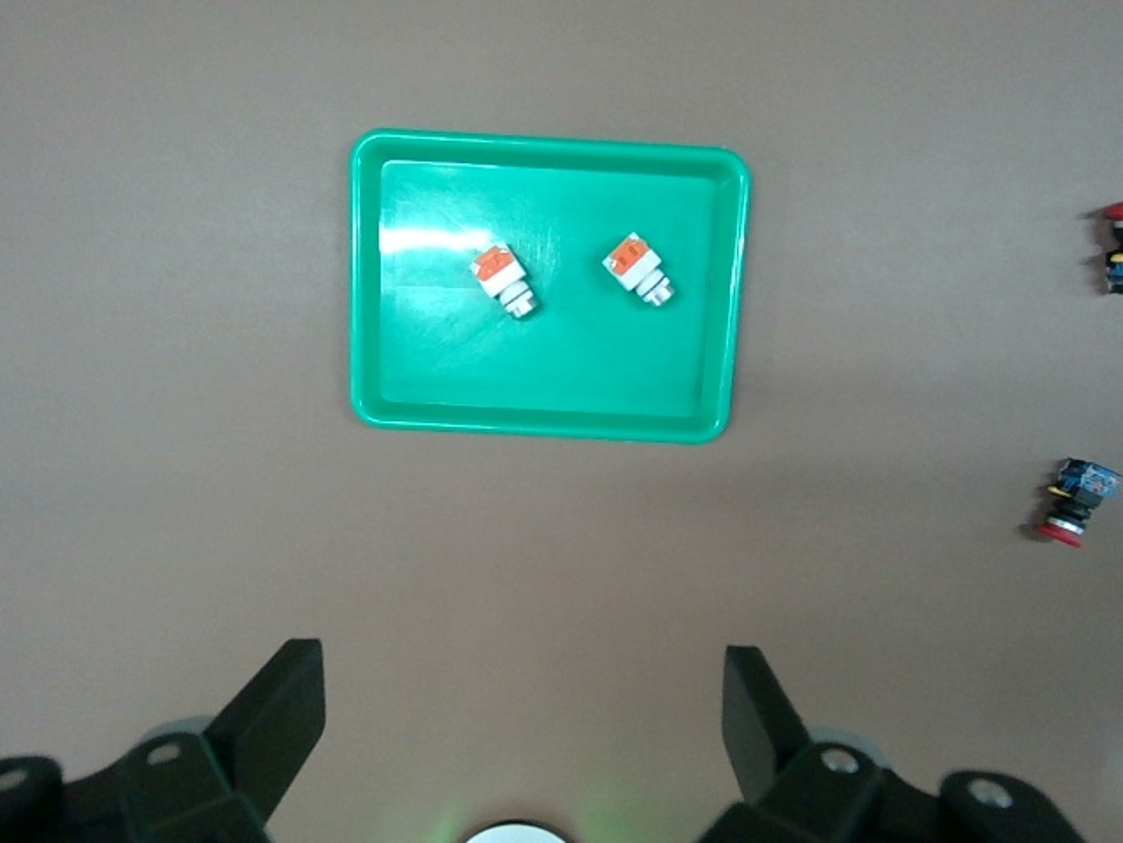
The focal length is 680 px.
Before the grasp: does the green tray fit within a 830 millimeters grip aperture?
[1] No
[2] Yes
[2] Yes
